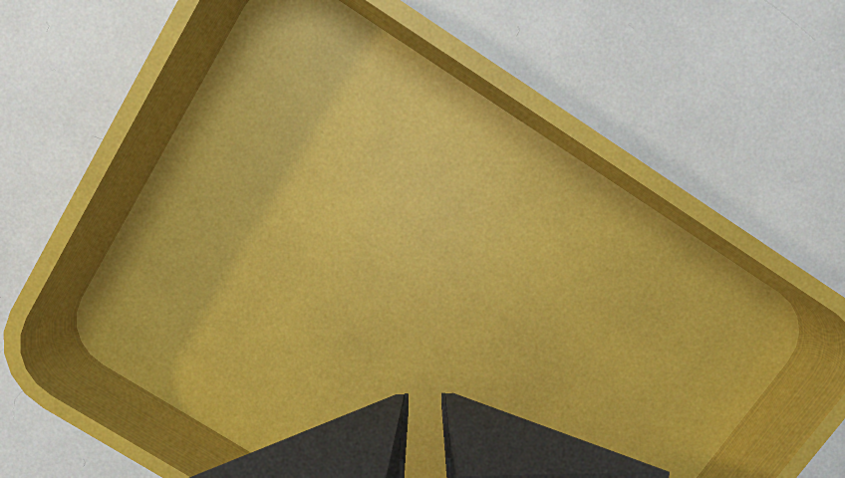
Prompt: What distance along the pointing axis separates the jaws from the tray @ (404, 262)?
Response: Approx. 0.047 metres

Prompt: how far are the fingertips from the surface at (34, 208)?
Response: Approx. 0.155 metres

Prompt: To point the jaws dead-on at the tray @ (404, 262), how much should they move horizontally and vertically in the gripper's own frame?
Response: Left by 0.007 metres; up by 0.029 metres

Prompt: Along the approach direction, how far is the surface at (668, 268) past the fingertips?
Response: Approx. 0.045 metres

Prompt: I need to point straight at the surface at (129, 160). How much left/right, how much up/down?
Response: Left by 0.091 metres; up by 0.064 metres

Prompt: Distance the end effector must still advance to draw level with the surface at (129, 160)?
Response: Approx. 0.031 metres

